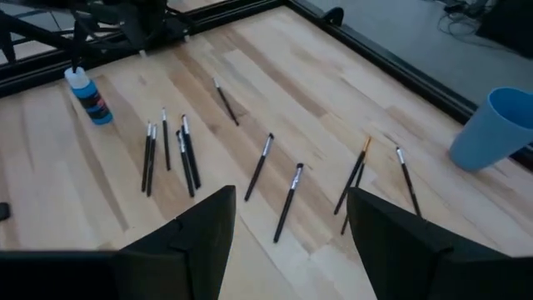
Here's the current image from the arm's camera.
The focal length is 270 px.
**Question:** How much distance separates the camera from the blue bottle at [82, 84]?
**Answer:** 41.1 cm

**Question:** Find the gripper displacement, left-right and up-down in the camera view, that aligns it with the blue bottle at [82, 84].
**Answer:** left 29.4 cm and up 0.7 cm

